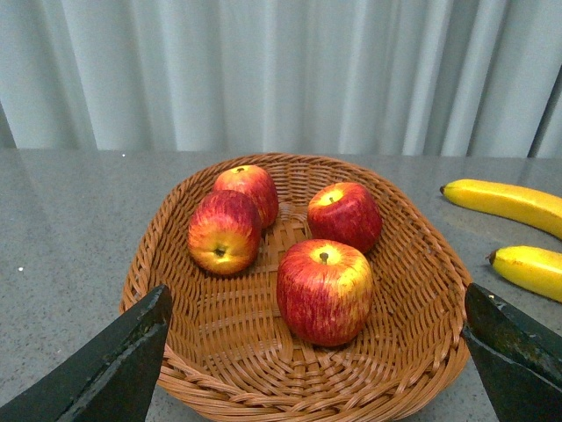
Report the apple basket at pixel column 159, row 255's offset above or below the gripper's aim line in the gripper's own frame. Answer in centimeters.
down by 9.4
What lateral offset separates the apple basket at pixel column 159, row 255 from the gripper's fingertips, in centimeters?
left by 10.3
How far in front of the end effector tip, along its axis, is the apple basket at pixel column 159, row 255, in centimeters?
14.4
